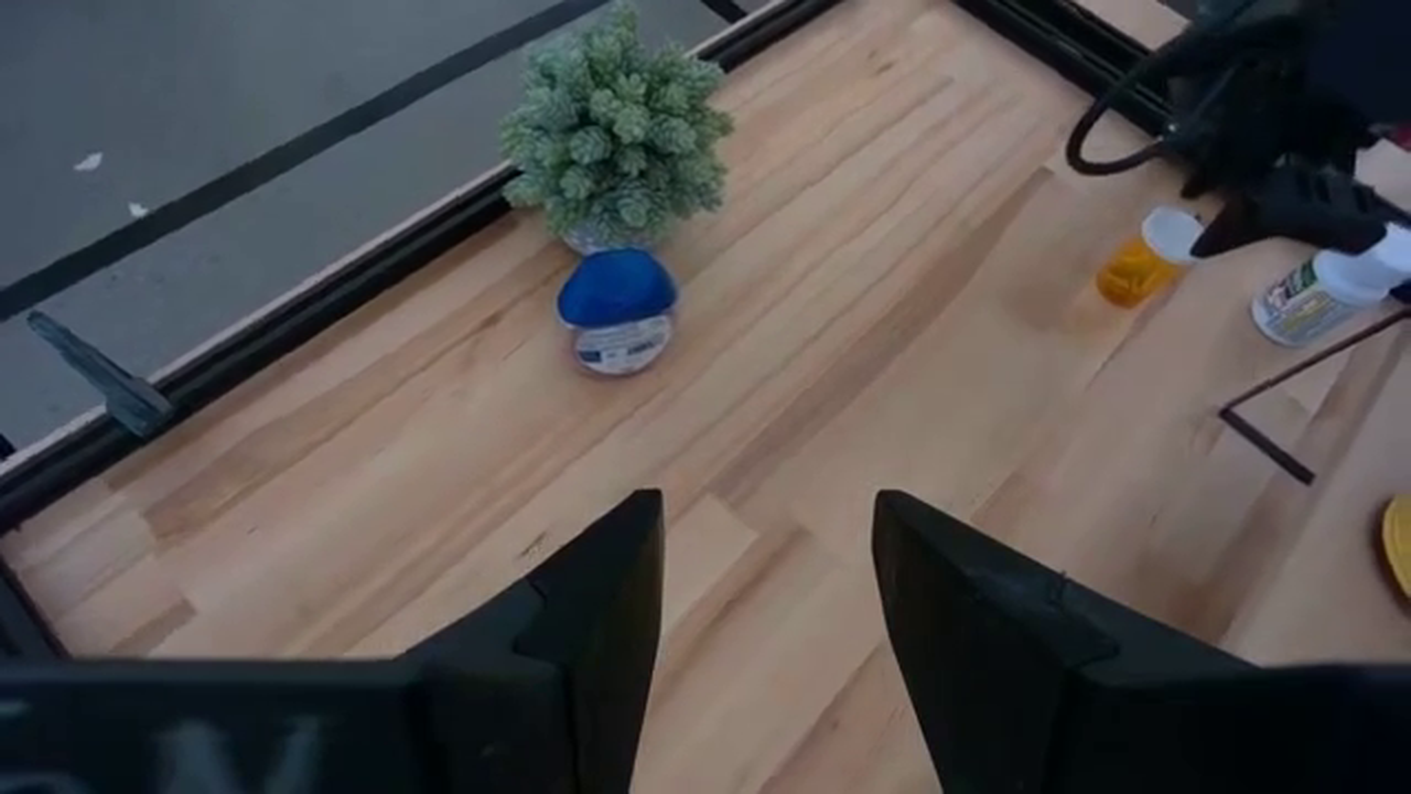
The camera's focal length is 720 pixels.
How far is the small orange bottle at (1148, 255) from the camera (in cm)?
52.8
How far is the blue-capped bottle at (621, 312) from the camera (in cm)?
42.6
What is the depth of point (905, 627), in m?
0.09
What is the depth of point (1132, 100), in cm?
64.3
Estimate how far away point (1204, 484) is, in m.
0.50
